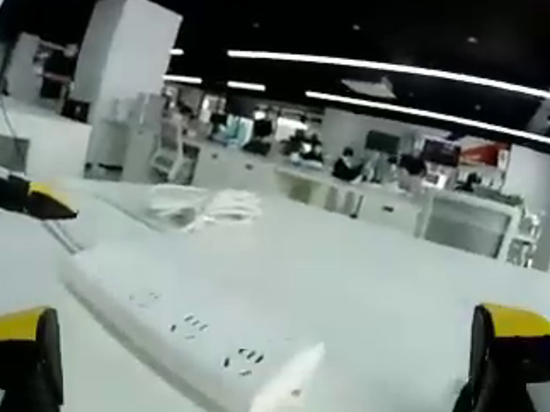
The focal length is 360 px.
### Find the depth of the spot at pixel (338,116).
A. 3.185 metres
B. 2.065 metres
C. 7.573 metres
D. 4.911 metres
D

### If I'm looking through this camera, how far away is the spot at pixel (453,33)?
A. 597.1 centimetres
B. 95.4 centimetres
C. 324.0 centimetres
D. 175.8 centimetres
C

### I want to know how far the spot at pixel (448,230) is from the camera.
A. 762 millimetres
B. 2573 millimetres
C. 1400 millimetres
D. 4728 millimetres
C

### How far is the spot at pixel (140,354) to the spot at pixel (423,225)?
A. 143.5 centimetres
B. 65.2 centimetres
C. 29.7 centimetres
A

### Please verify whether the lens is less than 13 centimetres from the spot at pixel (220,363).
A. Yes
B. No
B

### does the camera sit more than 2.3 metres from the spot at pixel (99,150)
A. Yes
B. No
A

